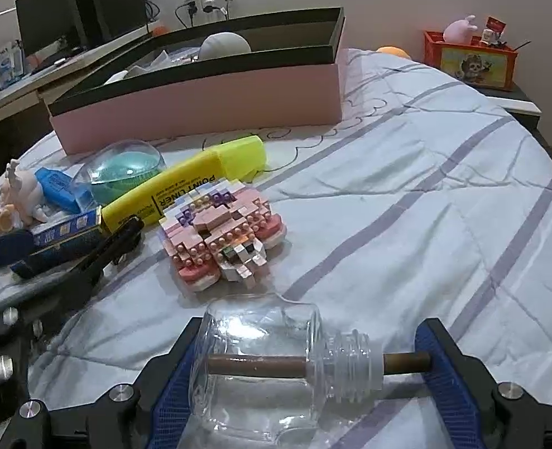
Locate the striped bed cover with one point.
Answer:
(432, 199)

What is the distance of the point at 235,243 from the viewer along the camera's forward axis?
13.9 centimetres

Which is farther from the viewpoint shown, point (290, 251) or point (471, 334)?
point (290, 251)

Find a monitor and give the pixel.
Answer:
(47, 15)

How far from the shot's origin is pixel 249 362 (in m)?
0.095

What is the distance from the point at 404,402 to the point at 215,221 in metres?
0.100

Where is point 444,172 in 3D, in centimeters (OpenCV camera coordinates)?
(9.3, -3.0, 17.4)

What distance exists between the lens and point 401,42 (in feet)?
3.835

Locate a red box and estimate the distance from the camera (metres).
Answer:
(471,62), 0.958 metres

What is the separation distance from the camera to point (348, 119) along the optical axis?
24.1 cm

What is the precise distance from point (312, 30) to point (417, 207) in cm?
33.6

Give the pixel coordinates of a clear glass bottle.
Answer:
[264, 356]

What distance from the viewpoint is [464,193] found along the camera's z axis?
0.521 ft

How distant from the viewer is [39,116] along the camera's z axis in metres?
1.817

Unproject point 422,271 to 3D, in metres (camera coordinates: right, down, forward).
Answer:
(0.058, 0.019, 0.128)

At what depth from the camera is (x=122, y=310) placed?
0.144 metres

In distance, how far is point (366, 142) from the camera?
0.686 feet

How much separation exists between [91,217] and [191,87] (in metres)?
0.125

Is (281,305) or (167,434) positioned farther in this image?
(281,305)

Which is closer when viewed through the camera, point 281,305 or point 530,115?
point 281,305

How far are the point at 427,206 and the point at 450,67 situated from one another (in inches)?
44.54
